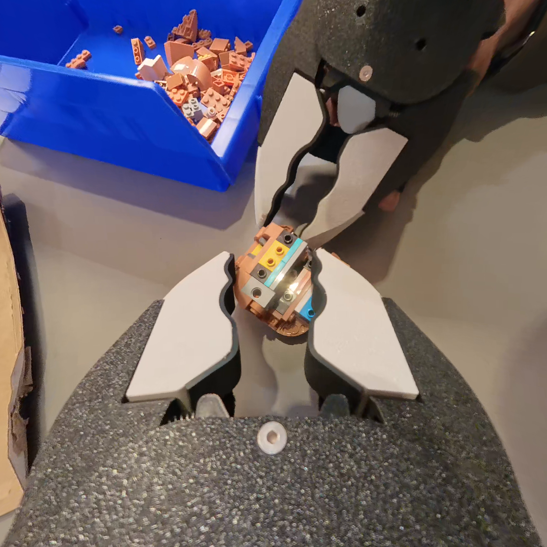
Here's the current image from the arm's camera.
the torn cardboard box near [0, 327] distance from lens = 7.7 inches
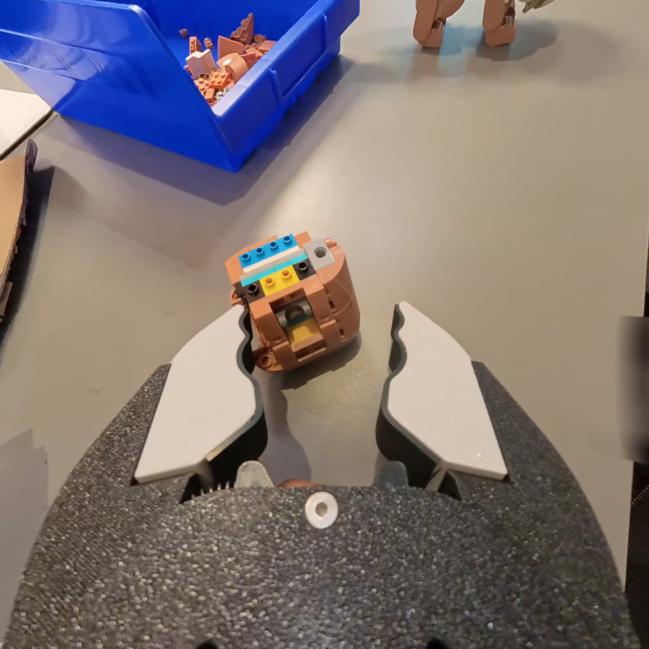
the grey table near [474, 210] distance from lens = 7.4 inches
